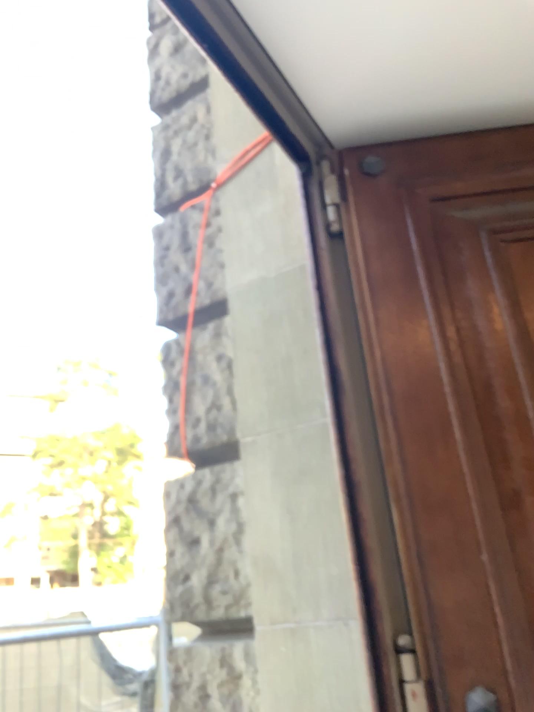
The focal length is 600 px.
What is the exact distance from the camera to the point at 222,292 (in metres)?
2.08

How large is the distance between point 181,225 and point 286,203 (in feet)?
1.72

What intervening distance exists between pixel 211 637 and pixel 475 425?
41.6 inches

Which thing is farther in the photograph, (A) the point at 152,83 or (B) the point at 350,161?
(A) the point at 152,83

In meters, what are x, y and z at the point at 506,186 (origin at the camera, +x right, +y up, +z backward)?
(0.62, 0.42, -1.57)

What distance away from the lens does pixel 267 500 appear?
1697 mm

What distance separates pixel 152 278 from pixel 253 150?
608 mm

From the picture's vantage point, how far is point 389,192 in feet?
5.22

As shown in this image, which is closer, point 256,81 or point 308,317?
point 256,81

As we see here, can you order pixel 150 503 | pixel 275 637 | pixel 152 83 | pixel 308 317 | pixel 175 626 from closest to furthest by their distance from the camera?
pixel 275 637, pixel 308 317, pixel 175 626, pixel 150 503, pixel 152 83

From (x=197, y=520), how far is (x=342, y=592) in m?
0.56

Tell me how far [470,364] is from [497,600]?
51cm

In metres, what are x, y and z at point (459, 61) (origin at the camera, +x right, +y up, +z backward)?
(0.49, 0.73, -1.53)

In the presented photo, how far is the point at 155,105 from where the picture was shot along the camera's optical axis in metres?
2.58

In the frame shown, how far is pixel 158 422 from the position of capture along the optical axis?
2.11 meters

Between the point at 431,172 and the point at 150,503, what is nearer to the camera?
the point at 431,172

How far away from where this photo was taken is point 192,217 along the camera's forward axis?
226 cm

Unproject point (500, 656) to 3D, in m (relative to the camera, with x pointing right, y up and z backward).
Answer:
(0.46, -0.60, -1.19)

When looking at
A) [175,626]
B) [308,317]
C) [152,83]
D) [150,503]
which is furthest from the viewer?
[152,83]

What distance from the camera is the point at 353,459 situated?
143 cm

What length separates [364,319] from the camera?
1479 millimetres

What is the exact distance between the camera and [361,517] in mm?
1372

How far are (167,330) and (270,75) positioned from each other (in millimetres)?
1006
